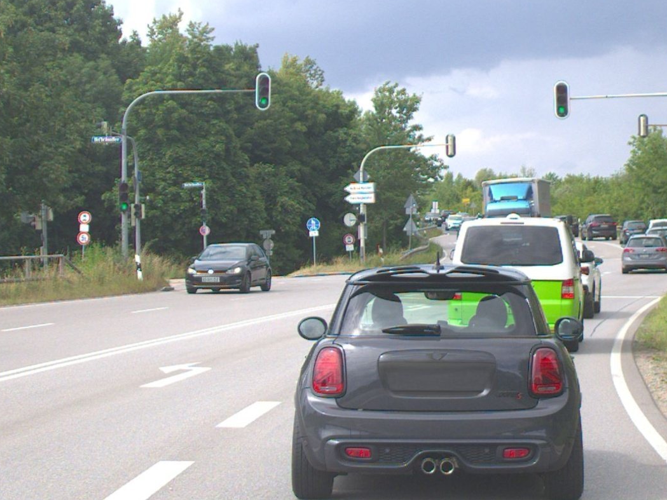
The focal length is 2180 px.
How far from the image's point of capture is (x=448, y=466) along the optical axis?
13.1m

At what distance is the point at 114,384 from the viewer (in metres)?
23.8

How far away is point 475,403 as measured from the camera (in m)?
12.3

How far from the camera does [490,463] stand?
12.1m

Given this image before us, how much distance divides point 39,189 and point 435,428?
55.4 meters

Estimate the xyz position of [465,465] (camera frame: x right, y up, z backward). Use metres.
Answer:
(0.75, -1.22, -12.36)

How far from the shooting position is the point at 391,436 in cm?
1218

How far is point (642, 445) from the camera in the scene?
1683cm

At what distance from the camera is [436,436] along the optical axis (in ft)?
39.9

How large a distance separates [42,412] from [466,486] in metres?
8.55

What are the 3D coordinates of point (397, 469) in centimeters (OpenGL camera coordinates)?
(36, -123, -1222)

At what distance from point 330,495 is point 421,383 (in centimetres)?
88

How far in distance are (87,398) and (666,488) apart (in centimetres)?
909

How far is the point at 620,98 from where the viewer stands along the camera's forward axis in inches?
2419

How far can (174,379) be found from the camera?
82.3ft

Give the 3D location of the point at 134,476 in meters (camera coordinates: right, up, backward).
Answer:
(-1.32, -1.49, -14.49)

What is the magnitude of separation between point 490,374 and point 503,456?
484 mm
